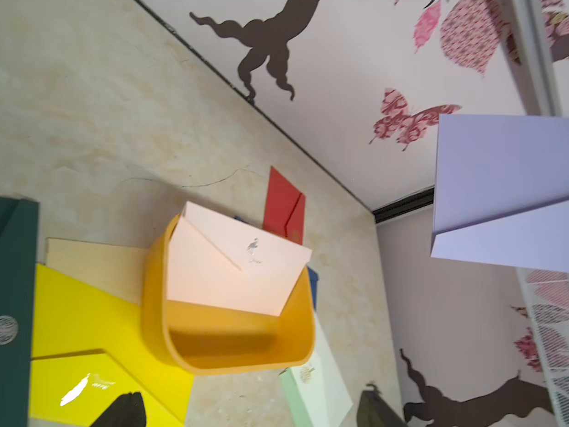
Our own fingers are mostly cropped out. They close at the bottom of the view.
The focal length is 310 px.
lateral move to align with the pink envelope near 233,266 = 1.3cm left
lateral move to align with the lilac envelope near 554,191 = 22.1cm right
the lilac envelope near 554,191 forward separation from the fingertips along the gripper's pointing direction = 14.7cm
Wrist-cam up/down from the tool axis toward the lilac envelope near 554,191 = up
the pink envelope near 233,266 distance from lens = 37.3cm
